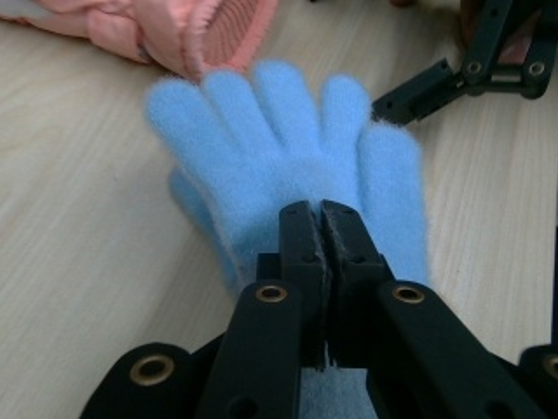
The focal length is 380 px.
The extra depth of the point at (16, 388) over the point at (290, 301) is 50 millimeters.
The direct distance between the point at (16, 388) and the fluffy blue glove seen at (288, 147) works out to 122 millimeters.
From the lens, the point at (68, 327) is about 130 millimeters away.
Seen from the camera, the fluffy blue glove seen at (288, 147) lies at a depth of 145 millimeters.
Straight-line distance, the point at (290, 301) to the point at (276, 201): 63 millimeters.
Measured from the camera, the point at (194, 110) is 138 millimeters away.
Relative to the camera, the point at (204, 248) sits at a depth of 150 millimeters.
